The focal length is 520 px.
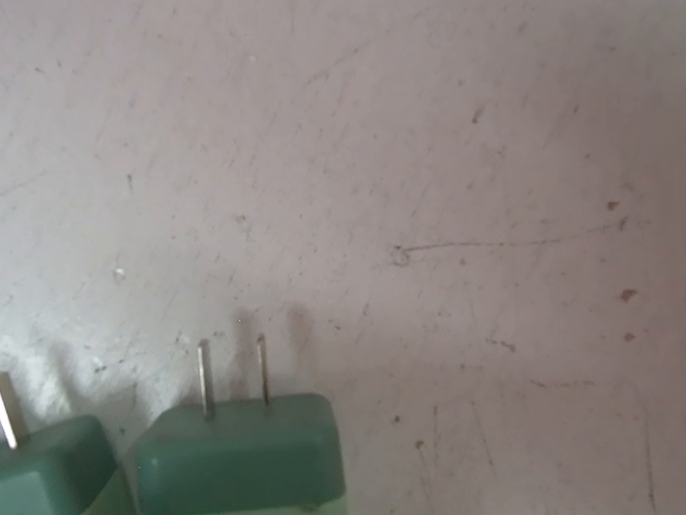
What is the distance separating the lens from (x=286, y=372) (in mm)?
123

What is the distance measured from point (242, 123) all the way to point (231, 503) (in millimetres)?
77

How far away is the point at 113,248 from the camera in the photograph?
0.386 feet

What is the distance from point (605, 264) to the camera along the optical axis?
0.131 metres

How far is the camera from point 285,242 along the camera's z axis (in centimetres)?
12.2

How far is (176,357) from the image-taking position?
0.393 feet

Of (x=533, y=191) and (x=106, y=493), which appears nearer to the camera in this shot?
(x=106, y=493)

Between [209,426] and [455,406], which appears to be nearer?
[209,426]

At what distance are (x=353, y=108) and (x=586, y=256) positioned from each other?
0.065m

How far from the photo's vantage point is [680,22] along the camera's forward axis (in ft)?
0.437

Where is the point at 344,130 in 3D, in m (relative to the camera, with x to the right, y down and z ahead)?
(0.000, -0.028, 0.124)

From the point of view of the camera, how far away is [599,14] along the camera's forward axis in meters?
0.131

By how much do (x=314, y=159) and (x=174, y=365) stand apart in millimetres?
56

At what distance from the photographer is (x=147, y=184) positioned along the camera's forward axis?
118 millimetres

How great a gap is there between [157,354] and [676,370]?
125 millimetres

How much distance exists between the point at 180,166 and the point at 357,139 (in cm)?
4.2

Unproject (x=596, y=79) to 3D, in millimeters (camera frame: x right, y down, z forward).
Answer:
(59, -39, 131)

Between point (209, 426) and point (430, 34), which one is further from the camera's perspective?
point (430, 34)

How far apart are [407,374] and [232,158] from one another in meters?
0.064

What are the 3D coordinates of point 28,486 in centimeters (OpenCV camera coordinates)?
(-6.2, 4.2, 9.4)

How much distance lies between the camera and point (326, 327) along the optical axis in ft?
0.406
